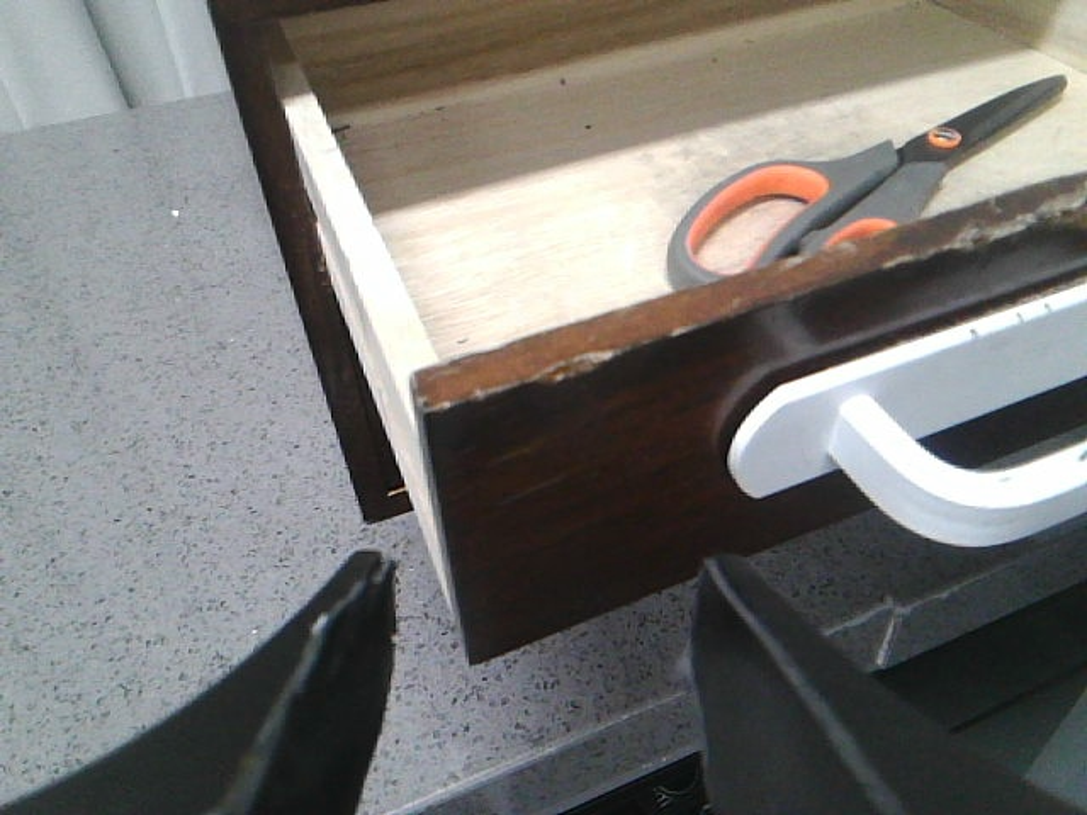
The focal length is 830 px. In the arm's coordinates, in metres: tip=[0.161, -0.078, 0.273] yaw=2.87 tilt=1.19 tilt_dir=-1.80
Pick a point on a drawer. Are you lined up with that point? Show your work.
Drawer: at (593, 457)
Going straight down, the gripper lands: below the picture
Offset right in the picture: about 0.009 m
Offset up in the picture: about 0.032 m
Picture right, in the arm's axes = (cos(yaw), sin(yaw)) = (cos(2.87), sin(2.87)) = (-0.963, 0.268)
Picture up, in the arm's axes = (-sin(yaw), cos(yaw)) = (-0.268, -0.963)
Move = offset right * picture right + offset up * picture up = 0.009 * (-0.963, 0.268) + 0.032 * (-0.268, -0.963) = (-0.017, -0.028) m
Goal = tip + move = (0.161, -0.078) + (-0.017, -0.028) = (0.144, -0.106) m
Distance to move = sqrt((-0.017)^2 + (-0.028)^2) = 0.033 m
Lined up (within 0.02 m)? 0.033 >= 0.02, so no
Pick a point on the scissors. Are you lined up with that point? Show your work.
Scissors: at (848, 177)
Going straight down, the gripper lands: below the picture
Offset right in the picture: about 0.100 m
Offset up in the picture: about 0.193 m
Picture right, in the arm's axes = (cos(yaw), sin(yaw)) = (cos(2.87), sin(2.87)) = (-0.963, 0.268)
Picture up, in the arm's axes = (-sin(yaw), cos(yaw)) = (-0.268, -0.963)
Move = offset right * picture right + offset up * picture up = 0.100 * (-0.963, 0.268) + 0.193 * (-0.268, -0.963) = (-0.148, -0.159) m
Goal = tip + move = (0.161, -0.078) + (-0.148, -0.159) = (0.013, -0.237) m
Distance to move = sqrt((-0.148)^2 + (-0.159)^2) = 0.217 m
Lined up (within 0.02 m)? 0.217 >= 0.02, so no
